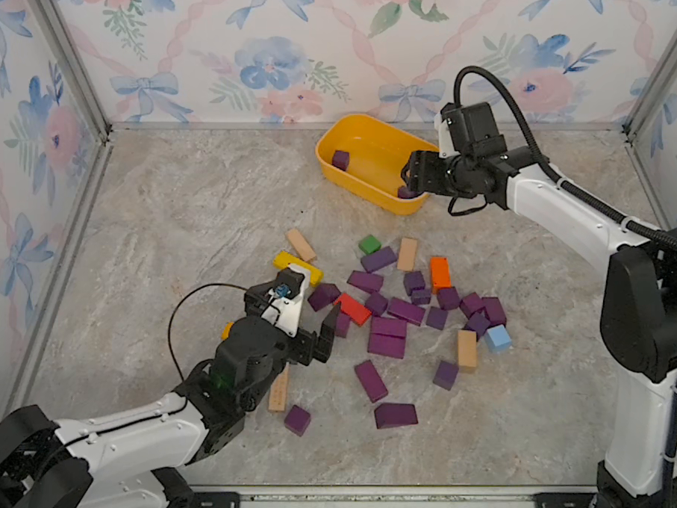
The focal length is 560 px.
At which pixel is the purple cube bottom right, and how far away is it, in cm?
(444, 377), 86.4 cm
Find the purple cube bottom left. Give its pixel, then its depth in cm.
(297, 418), 82.5 cm
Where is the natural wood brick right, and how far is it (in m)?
(468, 341), 0.904 m
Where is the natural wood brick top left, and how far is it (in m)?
(303, 249), 1.025 m
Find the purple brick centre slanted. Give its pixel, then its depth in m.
(400, 309), 0.956 m
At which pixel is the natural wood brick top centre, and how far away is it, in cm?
(407, 254), 102.4 cm
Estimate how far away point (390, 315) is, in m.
0.947
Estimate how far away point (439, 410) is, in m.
0.857
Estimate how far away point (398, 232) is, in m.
1.063
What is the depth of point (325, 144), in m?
1.114
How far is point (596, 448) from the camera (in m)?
0.823
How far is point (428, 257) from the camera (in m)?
1.022
